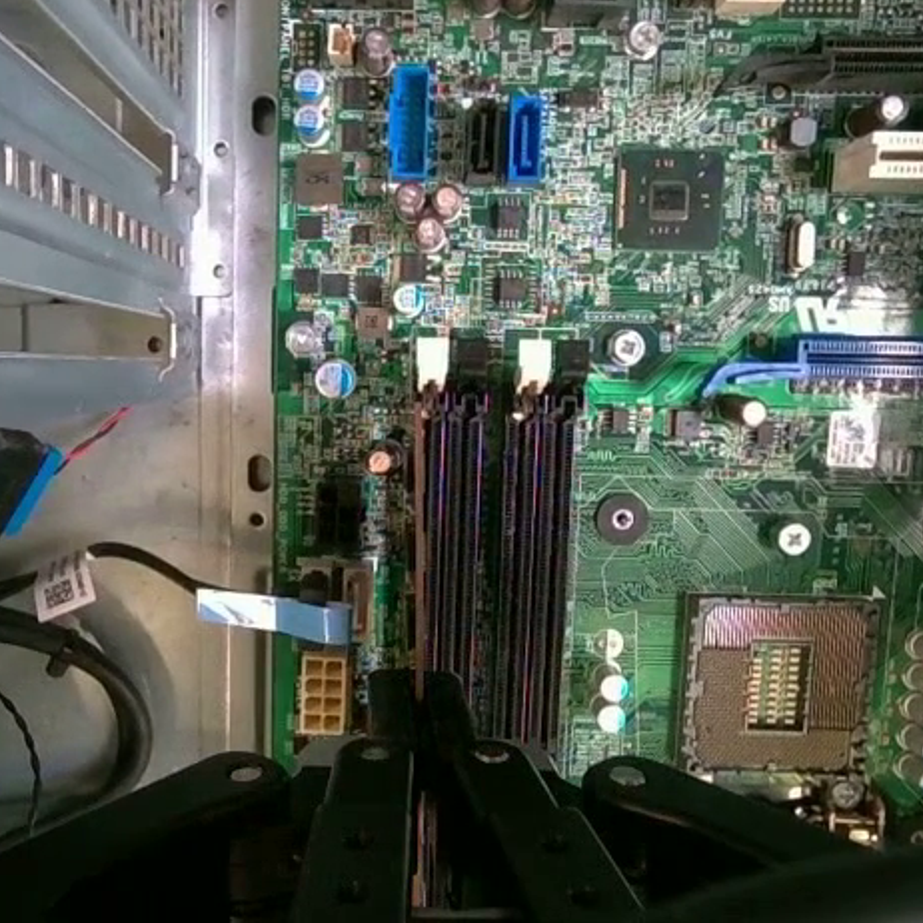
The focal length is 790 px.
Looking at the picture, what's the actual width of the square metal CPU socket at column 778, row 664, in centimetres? 4.3 centimetres
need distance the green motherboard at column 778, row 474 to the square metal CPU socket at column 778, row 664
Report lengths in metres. 0.045 metres
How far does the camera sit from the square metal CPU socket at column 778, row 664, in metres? 0.185 metres
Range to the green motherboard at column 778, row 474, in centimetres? 18.1 centimetres
